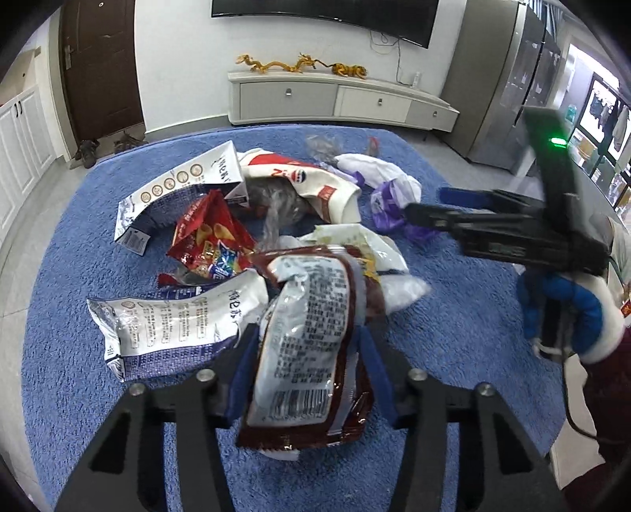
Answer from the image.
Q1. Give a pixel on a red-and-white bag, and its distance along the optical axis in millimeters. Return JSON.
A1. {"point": [316, 185], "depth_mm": 195}

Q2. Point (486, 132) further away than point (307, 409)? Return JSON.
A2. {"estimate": true}

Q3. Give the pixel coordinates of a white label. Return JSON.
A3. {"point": [308, 347]}

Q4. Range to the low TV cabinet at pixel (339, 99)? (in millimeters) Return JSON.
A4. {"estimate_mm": 1248}

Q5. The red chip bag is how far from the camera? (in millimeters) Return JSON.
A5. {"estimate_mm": 167}

